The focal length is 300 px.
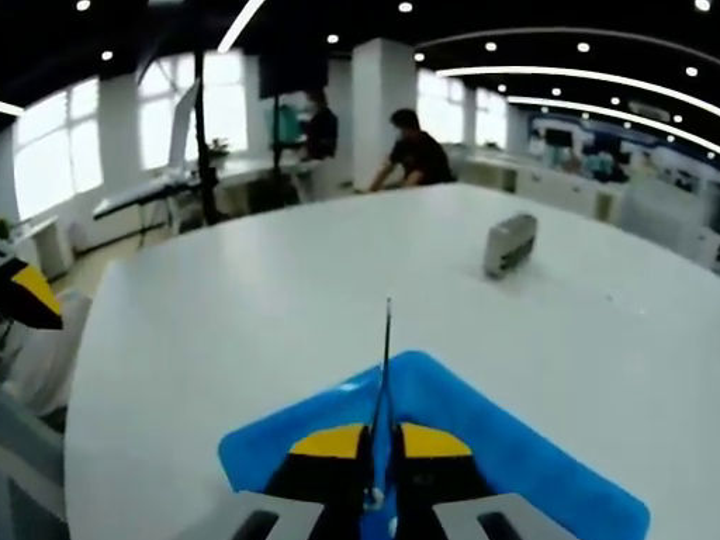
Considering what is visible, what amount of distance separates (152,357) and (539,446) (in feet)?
1.025

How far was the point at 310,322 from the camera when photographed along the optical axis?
28.6 cm

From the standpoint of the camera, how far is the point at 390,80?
3192mm

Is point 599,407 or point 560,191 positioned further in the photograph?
point 560,191

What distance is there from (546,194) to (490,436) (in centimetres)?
250.5

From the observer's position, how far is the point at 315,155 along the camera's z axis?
2.130 meters

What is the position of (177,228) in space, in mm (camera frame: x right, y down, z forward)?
(-1359, -317, 1910)

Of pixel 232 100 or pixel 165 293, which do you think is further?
pixel 232 100

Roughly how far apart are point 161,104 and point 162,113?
11.8 centimetres

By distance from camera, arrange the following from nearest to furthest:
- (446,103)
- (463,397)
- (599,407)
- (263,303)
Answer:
(463,397), (599,407), (263,303), (446,103)

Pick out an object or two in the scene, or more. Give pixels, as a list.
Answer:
- tweezers (387, 343)

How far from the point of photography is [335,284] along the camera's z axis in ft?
1.171

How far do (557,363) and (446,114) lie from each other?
18.245 ft

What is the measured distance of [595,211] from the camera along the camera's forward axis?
5.705 feet

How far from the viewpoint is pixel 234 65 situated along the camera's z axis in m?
3.001

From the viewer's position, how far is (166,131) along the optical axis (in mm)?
2808

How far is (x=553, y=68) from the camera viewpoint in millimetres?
2964

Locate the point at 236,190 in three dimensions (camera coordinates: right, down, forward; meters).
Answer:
(-1.076, -0.694, 2.380)
